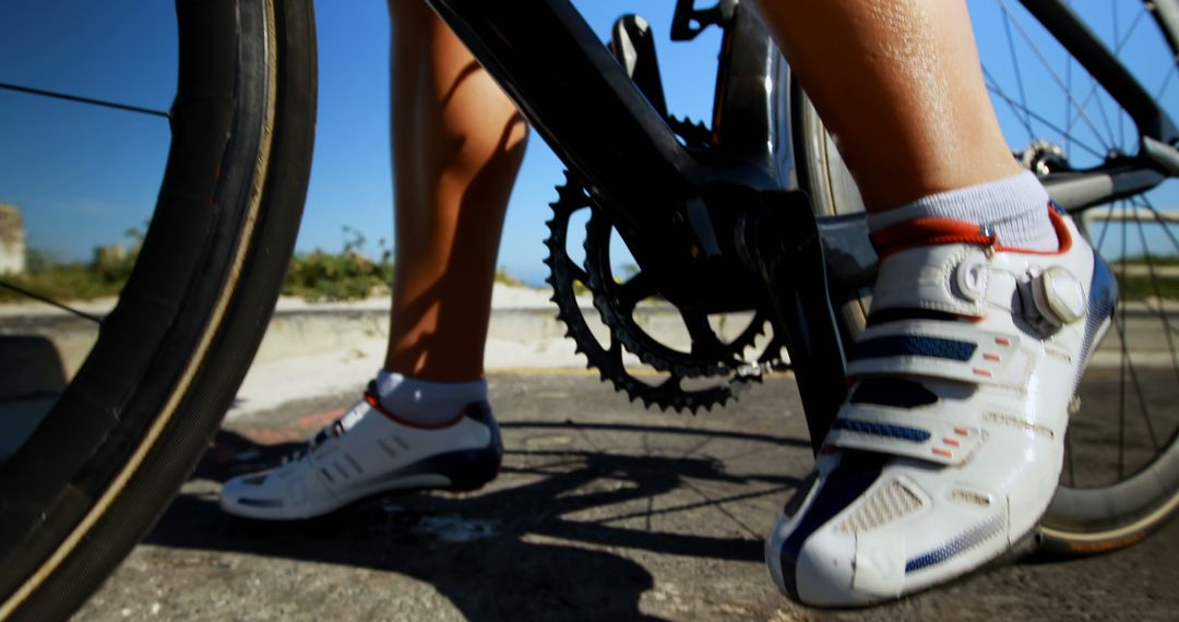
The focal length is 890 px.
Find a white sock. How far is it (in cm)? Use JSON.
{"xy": [986, 208], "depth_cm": 46.1}
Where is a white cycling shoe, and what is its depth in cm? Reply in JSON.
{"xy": [945, 416], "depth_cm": 44.2}
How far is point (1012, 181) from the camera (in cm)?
47.1
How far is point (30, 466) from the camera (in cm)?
40.5
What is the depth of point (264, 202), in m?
0.440
